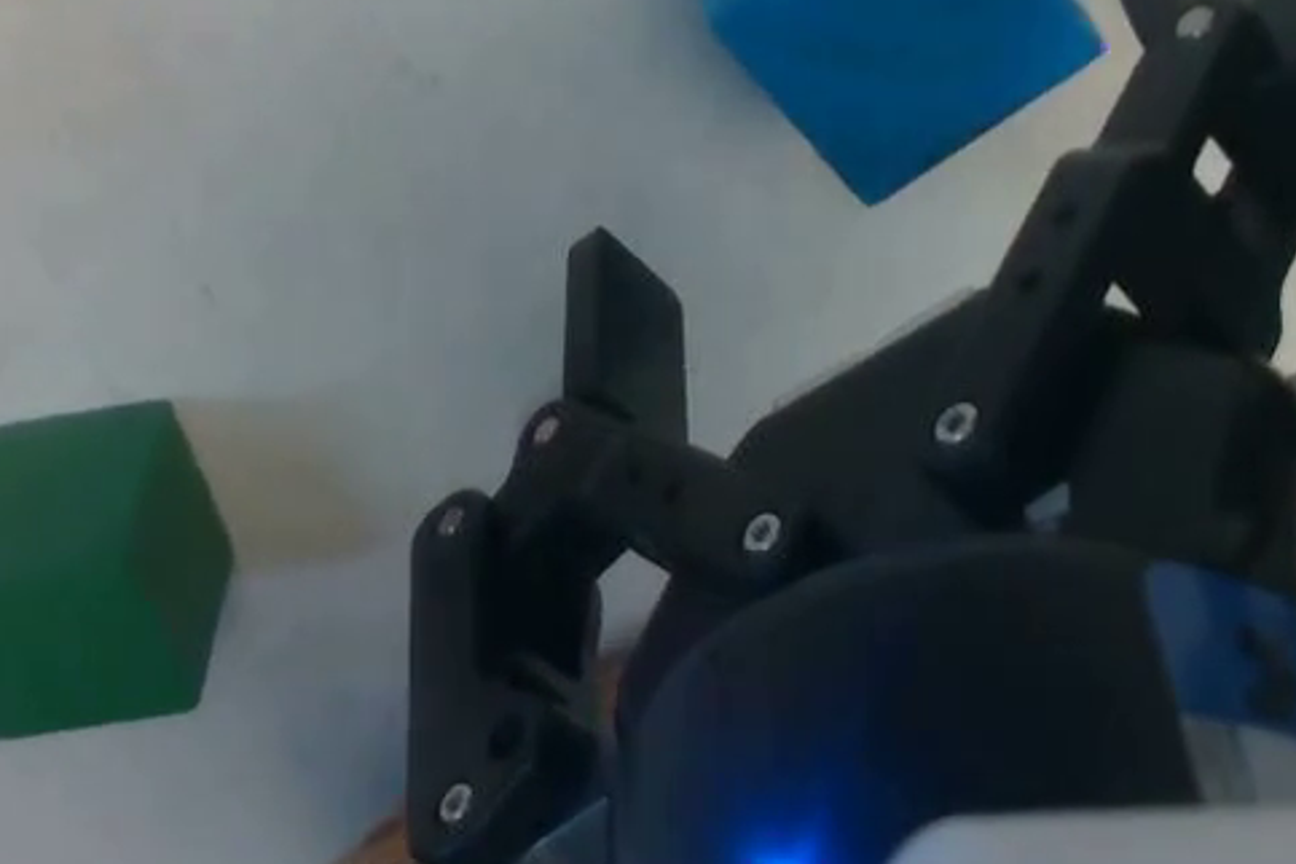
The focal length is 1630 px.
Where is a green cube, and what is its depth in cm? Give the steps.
Position in the image: (60, 580)
Opposite edges: (37, 422), (86, 724)
Apparent span = √((86 − 37)² + (724 − 422)²) = 306 px
Actual span ≈ 6.8 cm
Distance from the camera = focal length × actual span ÷ apparent span = 1630 × 6.8 ÷ 306 = 36.2 cm
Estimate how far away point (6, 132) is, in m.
0.329
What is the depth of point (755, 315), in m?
0.364
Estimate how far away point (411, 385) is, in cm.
37.1
